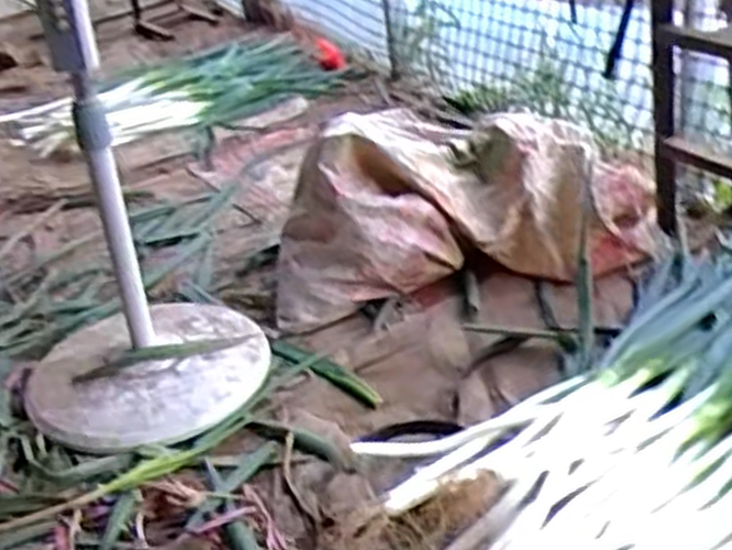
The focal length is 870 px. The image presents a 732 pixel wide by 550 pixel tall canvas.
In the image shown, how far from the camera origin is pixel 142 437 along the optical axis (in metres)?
1.081

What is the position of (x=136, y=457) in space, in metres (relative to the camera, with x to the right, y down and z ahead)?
(-0.279, 0.221, 1.063)

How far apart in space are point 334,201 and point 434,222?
0.566 feet

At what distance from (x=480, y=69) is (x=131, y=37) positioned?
2.112 ft

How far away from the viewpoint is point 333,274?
1286mm

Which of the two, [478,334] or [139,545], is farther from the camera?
[478,334]

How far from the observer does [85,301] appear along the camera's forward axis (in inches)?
48.98

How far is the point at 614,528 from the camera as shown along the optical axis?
3.178 ft

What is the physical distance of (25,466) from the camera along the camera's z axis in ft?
3.346

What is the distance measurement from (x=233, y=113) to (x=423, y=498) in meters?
0.829

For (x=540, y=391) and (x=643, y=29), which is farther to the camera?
(x=643, y=29)

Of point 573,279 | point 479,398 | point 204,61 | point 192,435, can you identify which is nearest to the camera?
point 192,435

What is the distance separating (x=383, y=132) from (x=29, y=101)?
57.7 cm

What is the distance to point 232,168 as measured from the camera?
4.955ft

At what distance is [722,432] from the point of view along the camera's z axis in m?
1.062

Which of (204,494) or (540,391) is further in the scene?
(540,391)

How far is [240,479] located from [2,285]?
0.450 meters

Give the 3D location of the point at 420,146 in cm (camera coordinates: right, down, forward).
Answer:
(8.3, -19.6, 133.8)

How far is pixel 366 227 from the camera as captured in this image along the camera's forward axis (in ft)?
4.071

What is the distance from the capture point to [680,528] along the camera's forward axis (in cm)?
97.2

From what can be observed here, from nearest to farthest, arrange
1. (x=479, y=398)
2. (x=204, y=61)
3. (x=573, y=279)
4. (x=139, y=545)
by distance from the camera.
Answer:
(x=139, y=545), (x=479, y=398), (x=573, y=279), (x=204, y=61)

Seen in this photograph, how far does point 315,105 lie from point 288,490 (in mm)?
875

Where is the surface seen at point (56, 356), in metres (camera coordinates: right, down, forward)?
(-0.402, 0.107, 1.141)
